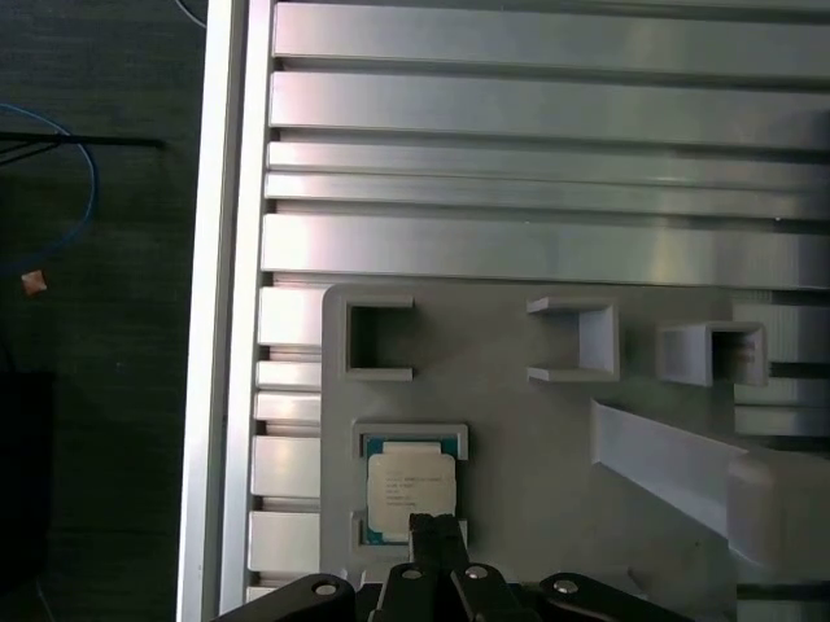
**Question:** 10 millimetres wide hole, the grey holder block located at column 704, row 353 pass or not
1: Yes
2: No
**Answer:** 2: No

